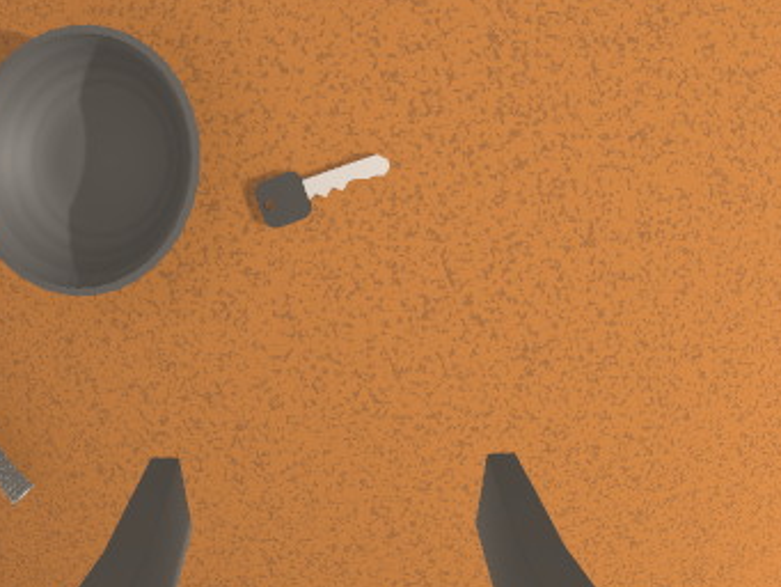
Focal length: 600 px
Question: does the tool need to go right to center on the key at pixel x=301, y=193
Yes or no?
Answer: no

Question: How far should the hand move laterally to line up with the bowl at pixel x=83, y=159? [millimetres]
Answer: left 98 millimetres

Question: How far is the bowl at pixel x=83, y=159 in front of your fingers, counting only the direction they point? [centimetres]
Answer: approx. 13.0 centimetres

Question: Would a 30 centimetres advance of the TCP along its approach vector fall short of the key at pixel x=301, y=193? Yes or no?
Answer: no

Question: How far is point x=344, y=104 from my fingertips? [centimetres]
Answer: approx. 14.6 centimetres

